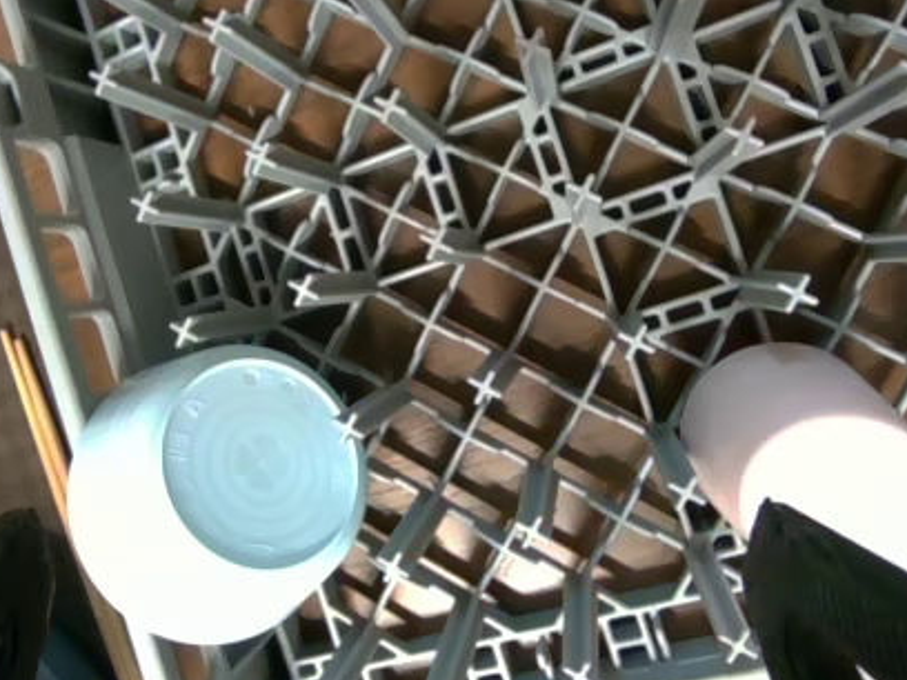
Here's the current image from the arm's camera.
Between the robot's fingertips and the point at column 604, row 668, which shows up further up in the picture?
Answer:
the robot's fingertips
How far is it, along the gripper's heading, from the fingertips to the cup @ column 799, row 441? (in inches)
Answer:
4.2
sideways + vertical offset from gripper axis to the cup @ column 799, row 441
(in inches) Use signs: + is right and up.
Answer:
[4.6, -2.2]
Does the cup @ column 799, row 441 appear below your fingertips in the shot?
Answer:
no
